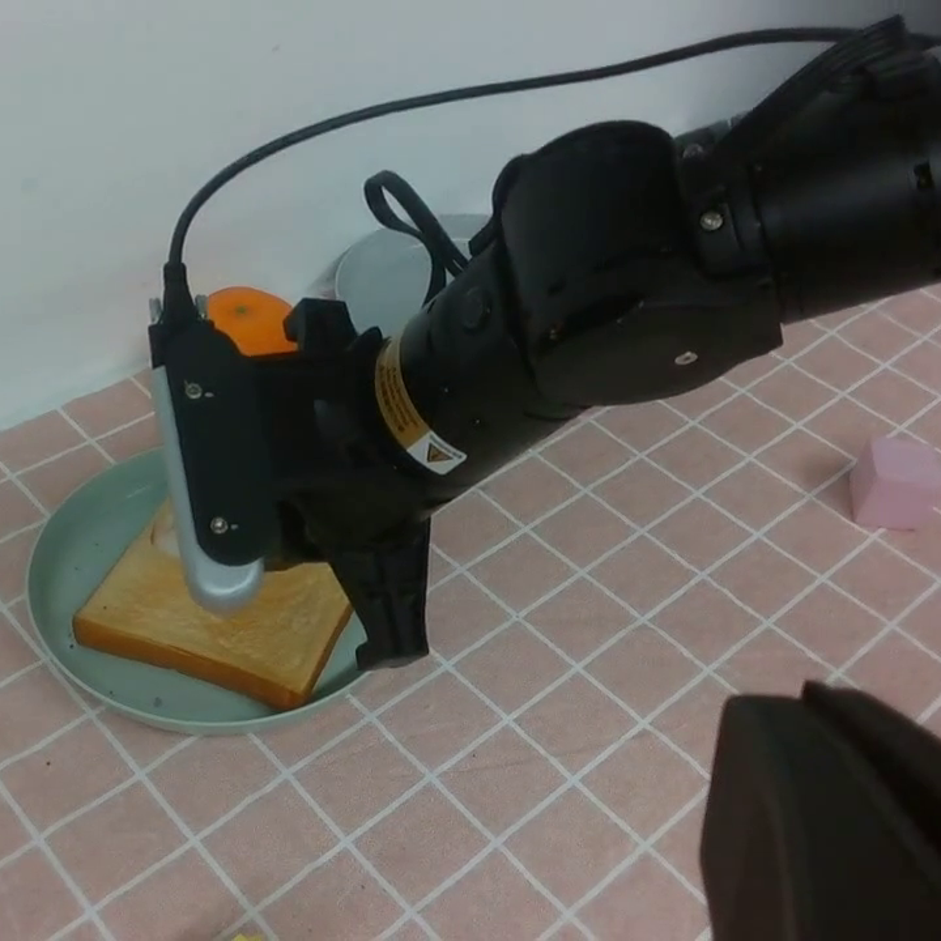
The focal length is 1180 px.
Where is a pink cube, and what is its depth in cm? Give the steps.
Pixel: (894, 475)
Opposite edges: (895, 438), (895, 528)
Apparent span = 528 − 438 = 90 px
Real span ≈ 4.8 cm
Distance from the camera = focal length × real span / apparent span = 1180 × 4.8 / 90 = 62.9 cm
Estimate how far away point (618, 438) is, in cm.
68.3
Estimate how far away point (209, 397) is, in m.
0.377
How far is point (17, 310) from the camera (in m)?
0.634
